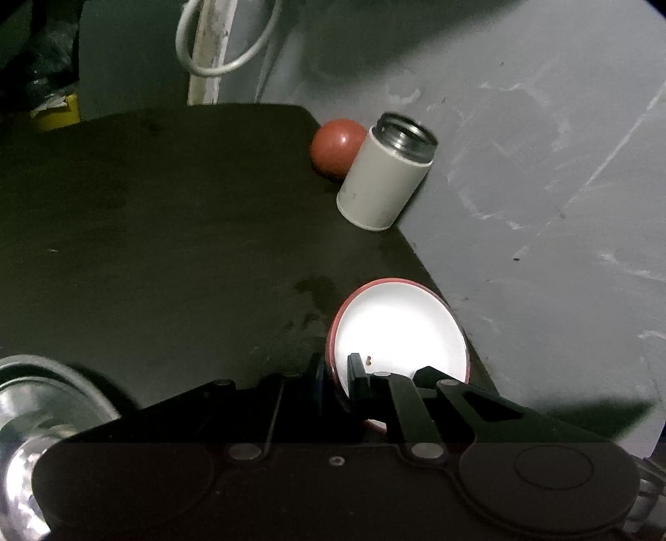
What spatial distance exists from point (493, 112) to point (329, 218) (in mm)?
184

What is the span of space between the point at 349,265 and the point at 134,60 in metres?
0.935

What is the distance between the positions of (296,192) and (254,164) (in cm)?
5.9

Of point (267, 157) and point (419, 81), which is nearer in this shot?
point (419, 81)

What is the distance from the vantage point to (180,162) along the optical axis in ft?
0.904

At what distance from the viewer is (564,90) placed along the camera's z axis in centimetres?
14.5

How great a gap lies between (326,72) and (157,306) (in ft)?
1.252

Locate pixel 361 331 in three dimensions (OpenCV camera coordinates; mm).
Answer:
(15, 28, 186)

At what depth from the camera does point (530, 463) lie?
0.045 m

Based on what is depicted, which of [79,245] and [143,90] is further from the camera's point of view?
[143,90]

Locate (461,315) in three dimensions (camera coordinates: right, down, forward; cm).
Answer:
(12.2, 2.9, 28.7)

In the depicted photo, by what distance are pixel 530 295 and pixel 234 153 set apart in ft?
1.064

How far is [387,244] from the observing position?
30.7 centimetres

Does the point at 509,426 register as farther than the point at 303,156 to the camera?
No

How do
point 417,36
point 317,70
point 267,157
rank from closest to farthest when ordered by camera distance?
point 417,36, point 267,157, point 317,70

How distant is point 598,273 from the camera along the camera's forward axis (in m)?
0.163

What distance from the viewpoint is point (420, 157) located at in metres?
0.245

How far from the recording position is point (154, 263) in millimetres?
209

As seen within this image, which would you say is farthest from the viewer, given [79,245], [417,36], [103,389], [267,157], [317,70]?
[317,70]

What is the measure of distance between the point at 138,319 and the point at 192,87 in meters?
0.618

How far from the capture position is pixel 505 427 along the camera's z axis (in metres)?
0.062

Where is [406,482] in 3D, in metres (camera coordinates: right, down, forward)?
(0.013, 0.036, 0.047)

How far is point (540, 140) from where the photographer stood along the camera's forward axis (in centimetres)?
17.7
